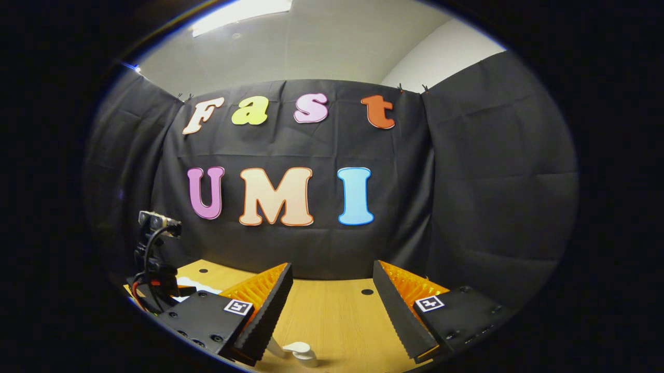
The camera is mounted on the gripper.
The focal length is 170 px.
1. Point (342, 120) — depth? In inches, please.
35.3
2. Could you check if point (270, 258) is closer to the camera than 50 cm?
Nope
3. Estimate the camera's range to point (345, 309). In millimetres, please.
517
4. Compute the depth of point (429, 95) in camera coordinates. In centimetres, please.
87.0
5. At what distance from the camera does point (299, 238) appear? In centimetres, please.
79.2
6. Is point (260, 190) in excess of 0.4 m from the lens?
Yep
